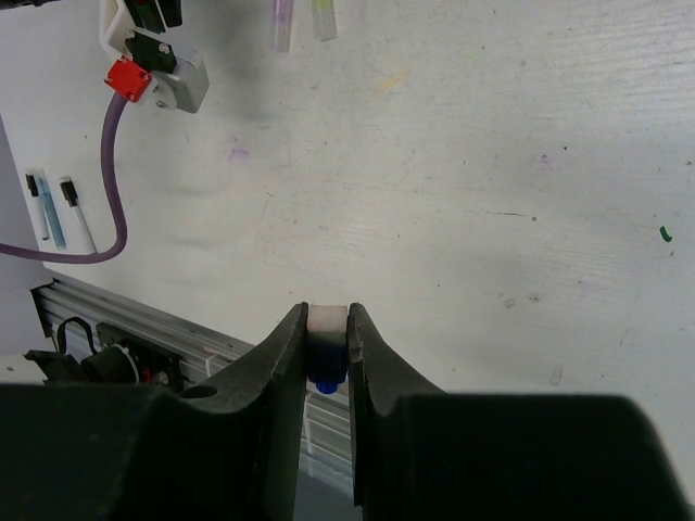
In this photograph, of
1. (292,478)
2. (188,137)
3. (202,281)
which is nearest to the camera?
(292,478)

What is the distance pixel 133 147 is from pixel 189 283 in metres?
0.159

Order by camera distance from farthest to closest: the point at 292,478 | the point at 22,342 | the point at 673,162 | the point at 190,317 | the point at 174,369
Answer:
the point at 22,342
the point at 174,369
the point at 190,317
the point at 673,162
the point at 292,478

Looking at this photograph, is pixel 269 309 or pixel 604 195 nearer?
pixel 604 195

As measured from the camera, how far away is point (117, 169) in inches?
19.21

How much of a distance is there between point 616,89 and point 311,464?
409 millimetres

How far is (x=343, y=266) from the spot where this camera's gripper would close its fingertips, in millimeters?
185

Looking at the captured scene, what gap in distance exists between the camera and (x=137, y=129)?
1.447 feet

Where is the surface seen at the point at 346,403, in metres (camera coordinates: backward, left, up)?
(-0.387, 0.001, -0.124)

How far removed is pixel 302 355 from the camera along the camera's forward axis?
0.114 meters

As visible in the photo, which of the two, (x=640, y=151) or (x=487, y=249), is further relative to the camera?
(x=487, y=249)

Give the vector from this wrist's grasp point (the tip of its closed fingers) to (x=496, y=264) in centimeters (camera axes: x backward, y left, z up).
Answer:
(-11.3, -9.8, 1.8)

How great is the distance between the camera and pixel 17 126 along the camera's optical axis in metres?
0.611

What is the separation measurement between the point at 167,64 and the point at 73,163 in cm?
40.1

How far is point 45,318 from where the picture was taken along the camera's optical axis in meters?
0.785

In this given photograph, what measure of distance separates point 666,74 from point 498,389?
0.199m

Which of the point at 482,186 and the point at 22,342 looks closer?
the point at 482,186

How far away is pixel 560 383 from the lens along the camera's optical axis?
0.261 metres

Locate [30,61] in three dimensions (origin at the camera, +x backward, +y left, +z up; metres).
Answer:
(-0.533, 0.401, 0.260)

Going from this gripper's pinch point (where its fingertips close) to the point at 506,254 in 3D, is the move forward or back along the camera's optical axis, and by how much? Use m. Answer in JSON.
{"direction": "forward", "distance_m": 0.108}

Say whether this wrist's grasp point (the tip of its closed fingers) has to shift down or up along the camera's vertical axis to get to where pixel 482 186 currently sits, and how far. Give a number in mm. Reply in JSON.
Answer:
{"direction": "up", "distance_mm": 65}

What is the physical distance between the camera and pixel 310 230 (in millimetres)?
344

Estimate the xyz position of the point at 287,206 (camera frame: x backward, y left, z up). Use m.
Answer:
(-0.351, 0.050, 0.049)

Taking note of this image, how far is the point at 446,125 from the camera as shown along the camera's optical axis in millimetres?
255

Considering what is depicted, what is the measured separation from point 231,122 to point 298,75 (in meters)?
0.083

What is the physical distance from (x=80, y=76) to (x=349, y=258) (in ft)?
1.304

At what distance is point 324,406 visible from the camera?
406 mm
